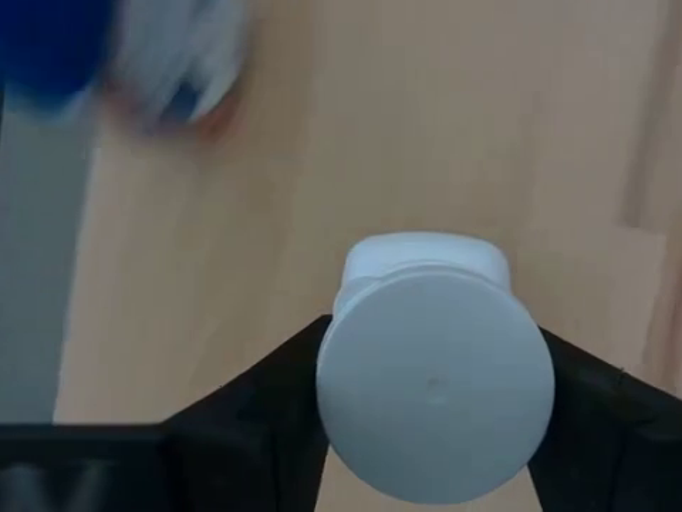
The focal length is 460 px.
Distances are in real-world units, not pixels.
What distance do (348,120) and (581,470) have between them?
0.416 feet

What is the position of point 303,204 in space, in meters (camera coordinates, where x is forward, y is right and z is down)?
(0.164, -0.013, -0.018)

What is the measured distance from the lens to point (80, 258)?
7.07 inches

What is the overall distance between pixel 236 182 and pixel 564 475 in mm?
136

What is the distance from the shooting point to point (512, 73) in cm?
29.0

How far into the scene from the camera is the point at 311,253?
0.542 feet

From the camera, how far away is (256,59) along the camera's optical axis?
16.3 centimetres

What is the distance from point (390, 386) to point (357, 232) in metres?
0.092

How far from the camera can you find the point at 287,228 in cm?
16.6

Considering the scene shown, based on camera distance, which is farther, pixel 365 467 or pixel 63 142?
pixel 63 142

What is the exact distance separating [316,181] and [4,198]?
4.654ft

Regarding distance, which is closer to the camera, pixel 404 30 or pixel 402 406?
pixel 402 406

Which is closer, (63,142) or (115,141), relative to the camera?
(115,141)

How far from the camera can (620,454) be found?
0.191ft

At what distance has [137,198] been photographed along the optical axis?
0.570 ft

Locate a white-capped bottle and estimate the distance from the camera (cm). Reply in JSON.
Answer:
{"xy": [434, 369], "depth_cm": 7.4}

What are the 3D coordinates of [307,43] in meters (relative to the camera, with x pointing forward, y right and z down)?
(0.160, -0.011, -0.073)

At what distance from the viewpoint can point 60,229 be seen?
4.138 feet
